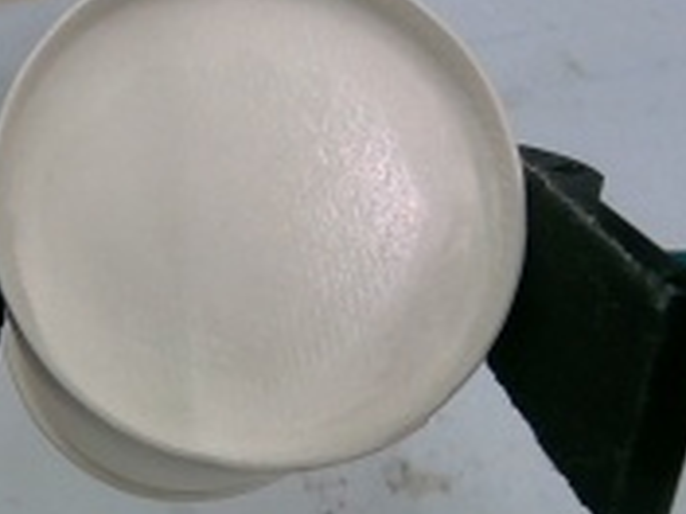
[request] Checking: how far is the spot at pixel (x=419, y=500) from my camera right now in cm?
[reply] 28.8
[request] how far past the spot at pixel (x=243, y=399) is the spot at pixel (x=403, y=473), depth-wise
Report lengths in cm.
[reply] 20.5
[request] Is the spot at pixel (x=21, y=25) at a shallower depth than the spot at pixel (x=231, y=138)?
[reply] no
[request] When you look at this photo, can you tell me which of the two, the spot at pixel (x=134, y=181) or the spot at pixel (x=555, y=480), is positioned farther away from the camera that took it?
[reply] spot at pixel (x=555, y=480)
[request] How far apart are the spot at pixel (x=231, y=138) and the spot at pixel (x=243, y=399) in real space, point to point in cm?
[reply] 2.9
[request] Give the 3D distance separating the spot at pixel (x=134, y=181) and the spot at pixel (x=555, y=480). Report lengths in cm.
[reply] 24.2
